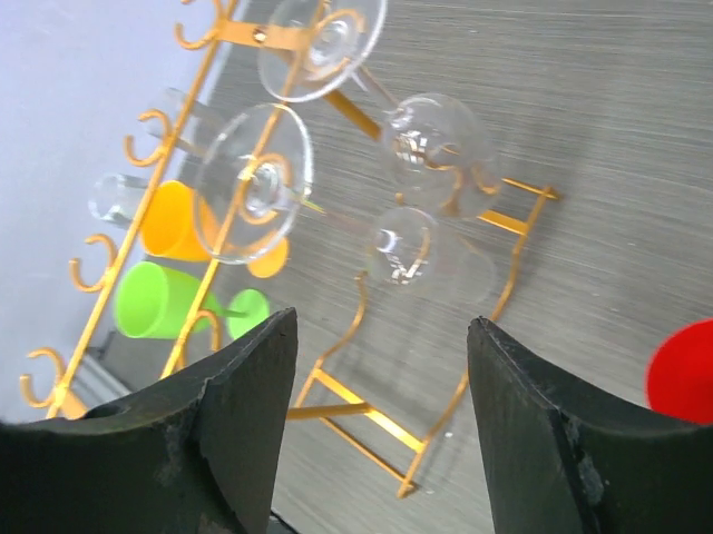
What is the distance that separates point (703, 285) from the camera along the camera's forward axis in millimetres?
402

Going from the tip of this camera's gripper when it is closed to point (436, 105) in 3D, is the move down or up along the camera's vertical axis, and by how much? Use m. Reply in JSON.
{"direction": "up", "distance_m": 0.114}

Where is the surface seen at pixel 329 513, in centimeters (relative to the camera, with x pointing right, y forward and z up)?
(-3.0, 55.0, -28.2)

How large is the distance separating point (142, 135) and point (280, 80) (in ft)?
2.227

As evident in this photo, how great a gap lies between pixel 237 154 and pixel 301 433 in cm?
44.1

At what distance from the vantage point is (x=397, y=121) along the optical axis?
28.9 cm

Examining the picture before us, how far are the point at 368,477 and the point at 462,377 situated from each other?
0.518 ft

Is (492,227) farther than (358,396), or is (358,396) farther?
(358,396)

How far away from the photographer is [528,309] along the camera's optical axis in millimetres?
477

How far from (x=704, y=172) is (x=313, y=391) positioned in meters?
0.475

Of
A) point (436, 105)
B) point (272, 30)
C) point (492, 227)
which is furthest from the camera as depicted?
point (492, 227)

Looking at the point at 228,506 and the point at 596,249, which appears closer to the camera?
the point at 228,506

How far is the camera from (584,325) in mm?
447

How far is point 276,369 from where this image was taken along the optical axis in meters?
0.123

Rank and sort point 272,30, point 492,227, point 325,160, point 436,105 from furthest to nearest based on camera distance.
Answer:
point 325,160 > point 492,227 > point 436,105 > point 272,30

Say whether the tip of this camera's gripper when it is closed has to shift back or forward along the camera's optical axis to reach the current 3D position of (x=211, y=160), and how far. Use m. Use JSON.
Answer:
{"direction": "forward", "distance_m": 0.093}

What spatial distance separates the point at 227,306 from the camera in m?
0.698

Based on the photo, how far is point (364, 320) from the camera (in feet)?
1.889

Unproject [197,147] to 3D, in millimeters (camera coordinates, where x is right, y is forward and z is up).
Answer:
(-257, 801, 195)

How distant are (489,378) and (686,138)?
449 millimetres

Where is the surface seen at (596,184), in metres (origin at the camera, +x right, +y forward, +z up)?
(0.241, 0.466, 0.083)

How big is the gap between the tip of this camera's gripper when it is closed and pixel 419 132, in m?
0.170

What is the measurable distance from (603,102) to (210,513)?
0.529m

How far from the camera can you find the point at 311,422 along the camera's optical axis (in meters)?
0.588

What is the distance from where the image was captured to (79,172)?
2.501 ft

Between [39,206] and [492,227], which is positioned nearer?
[492,227]

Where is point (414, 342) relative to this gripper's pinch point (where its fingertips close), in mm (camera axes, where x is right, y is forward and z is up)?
(59, 388, -67)
